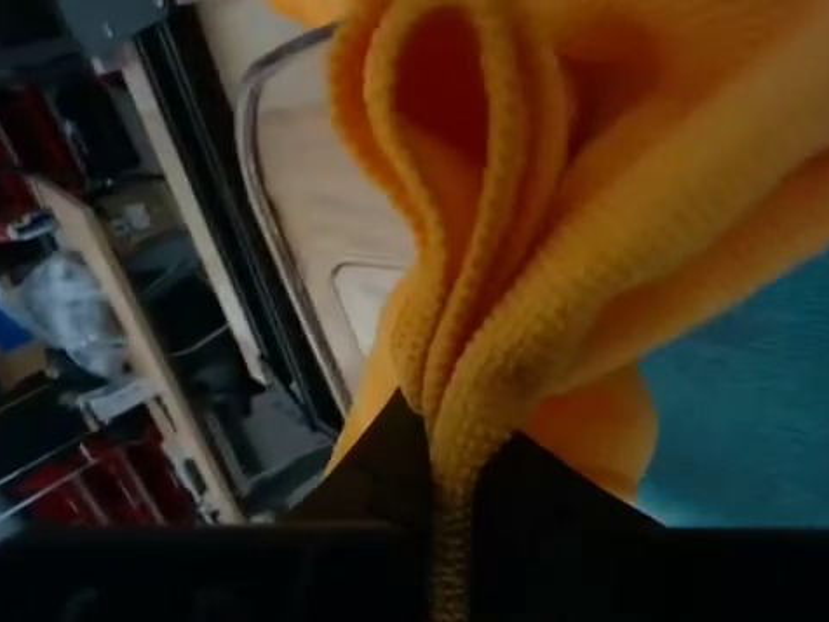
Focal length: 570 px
Question: how far is the hand from the orange towel at [443, 434] at the finger tips
Answer in cm. No need to be exact.
Answer: 3 cm

